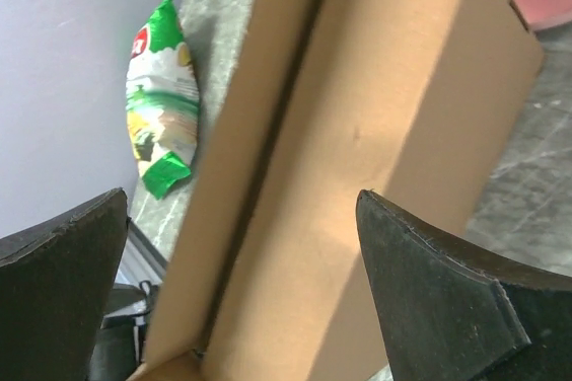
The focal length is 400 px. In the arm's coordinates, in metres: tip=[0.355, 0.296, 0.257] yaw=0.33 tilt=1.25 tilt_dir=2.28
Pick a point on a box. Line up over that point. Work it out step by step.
Box: at (415, 75)
Spot straight below the gripper: (339, 206)
Error right in the picture ≈ 0.042 m
Error up in the picture ≈ 0.052 m
Picture right, in the arm's axes = (cos(yaw), sin(yaw)) = (cos(0.33), sin(0.33)) = (0.946, 0.324)
Picture up, in the arm's axes = (-sin(yaw), cos(yaw)) = (-0.324, 0.946)
Move = error right × picture right + error up × picture up = 0.042 × (0.946, 0.324) + 0.052 × (-0.324, 0.946) = (0.023, 0.063) m
New position = tip + move = (0.355, 0.296) + (0.023, 0.063) = (0.378, 0.359) m
Distance to move = √(0.023² + 0.063²) = 0.067 m
Lined up already (within 0.02 m)? 0.067 ≥ 0.02, so no
